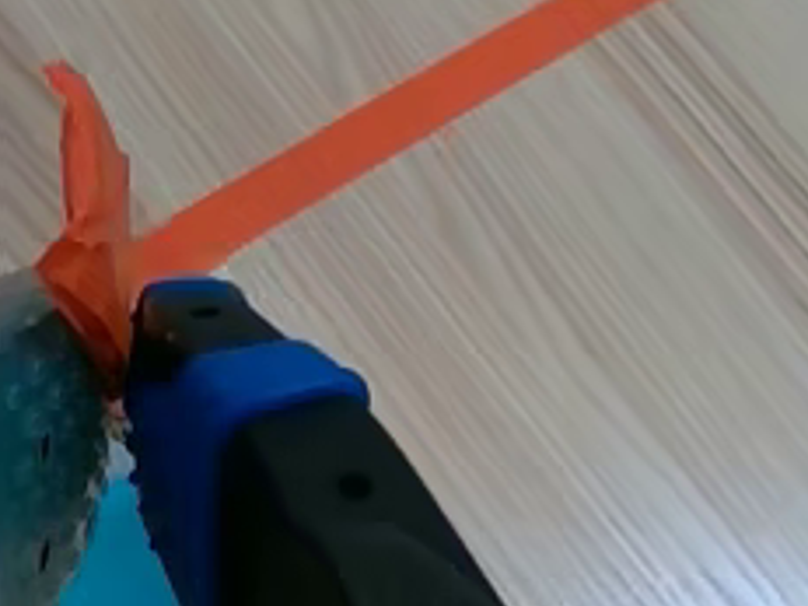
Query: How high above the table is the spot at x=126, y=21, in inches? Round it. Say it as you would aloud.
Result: zero inches
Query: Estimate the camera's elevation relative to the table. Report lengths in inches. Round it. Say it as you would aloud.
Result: sixteen inches
